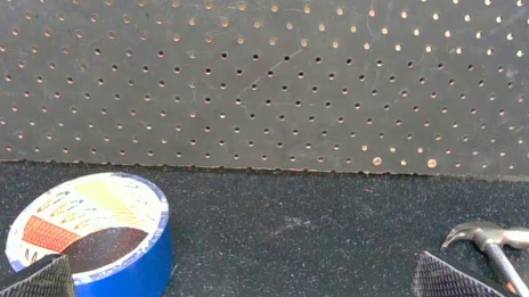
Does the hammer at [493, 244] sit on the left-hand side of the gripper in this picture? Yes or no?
No
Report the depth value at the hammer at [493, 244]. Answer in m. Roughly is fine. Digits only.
0.26
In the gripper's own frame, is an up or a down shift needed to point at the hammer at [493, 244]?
down
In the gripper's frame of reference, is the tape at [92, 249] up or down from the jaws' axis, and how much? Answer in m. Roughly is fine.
down: 0.12
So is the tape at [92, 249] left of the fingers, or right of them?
left
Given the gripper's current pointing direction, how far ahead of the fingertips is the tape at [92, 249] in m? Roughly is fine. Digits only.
0.12
